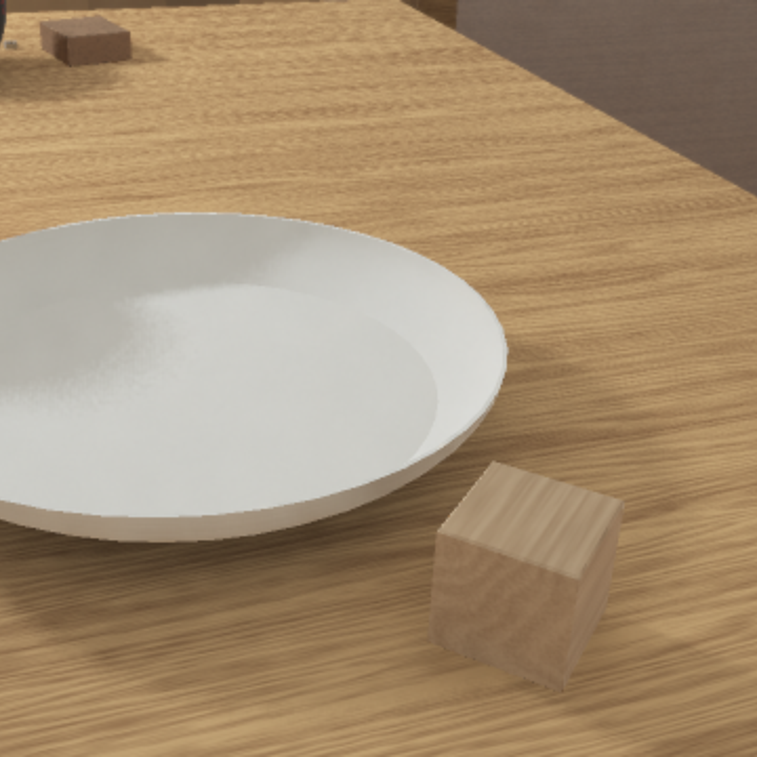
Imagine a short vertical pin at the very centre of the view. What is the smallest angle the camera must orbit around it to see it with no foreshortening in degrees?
29
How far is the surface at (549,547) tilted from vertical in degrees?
90
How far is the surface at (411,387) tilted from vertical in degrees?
90
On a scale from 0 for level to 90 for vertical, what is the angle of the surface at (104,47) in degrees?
90
